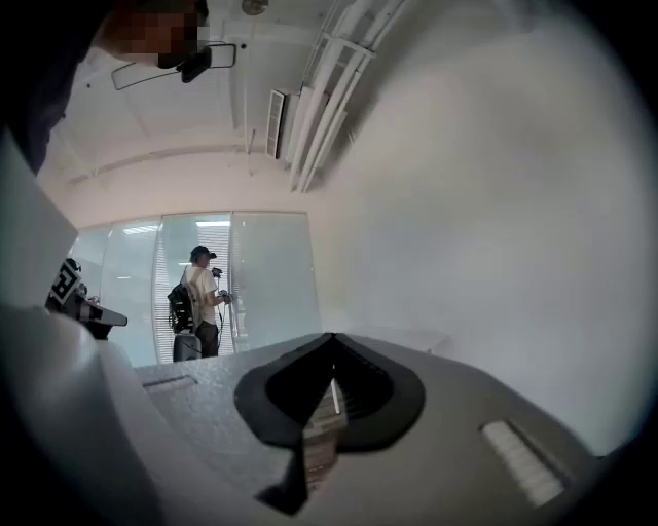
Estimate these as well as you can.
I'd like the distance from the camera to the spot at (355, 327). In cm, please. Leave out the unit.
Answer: 150.3
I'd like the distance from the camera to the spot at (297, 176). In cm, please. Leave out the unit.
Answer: 190.3
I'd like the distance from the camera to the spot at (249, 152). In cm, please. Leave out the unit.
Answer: 159.5
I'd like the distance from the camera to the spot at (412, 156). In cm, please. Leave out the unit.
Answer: 76.3
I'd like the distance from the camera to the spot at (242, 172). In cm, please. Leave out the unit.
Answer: 188.2
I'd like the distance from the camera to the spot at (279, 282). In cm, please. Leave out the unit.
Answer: 177.3
